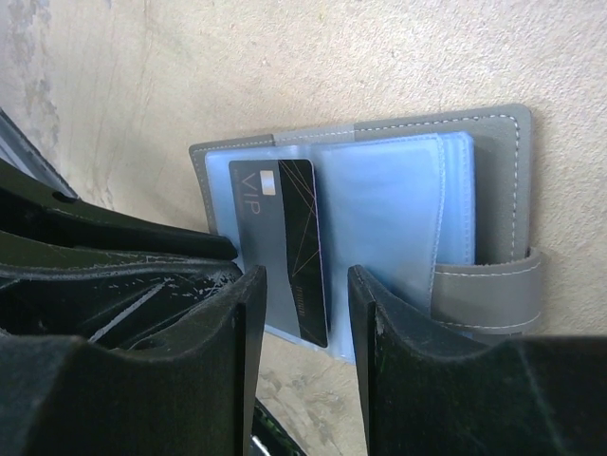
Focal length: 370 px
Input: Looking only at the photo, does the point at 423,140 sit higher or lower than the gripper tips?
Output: higher
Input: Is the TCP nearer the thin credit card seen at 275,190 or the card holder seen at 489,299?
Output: the thin credit card
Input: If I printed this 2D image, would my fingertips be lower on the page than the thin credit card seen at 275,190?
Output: yes
